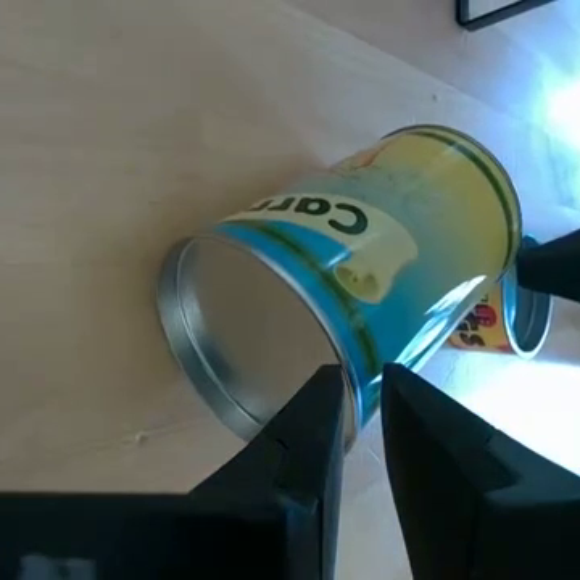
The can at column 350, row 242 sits 0.035 m from the gripper's fingertips.
